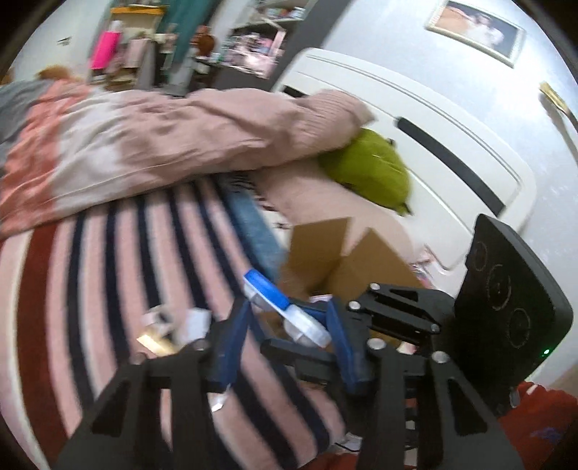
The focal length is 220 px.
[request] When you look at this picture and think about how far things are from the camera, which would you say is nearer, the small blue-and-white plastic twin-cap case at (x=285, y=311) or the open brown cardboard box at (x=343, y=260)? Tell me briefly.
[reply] The small blue-and-white plastic twin-cap case, I think.
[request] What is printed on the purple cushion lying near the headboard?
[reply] The cushion near the headboard is green, not purple, and no print can be made out on it.
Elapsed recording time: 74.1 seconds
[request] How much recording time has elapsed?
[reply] The elapsed recording time is 74.1 seconds.
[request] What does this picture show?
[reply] It shows a bedroom seen at a tilt, with a black gripper holding a small blue-and-white object over a striped bed, where an open brown box and a few small items lie near a white headboard.
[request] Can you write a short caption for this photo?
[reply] A black robotic gripper holds a small item above a bed with striped bedding.
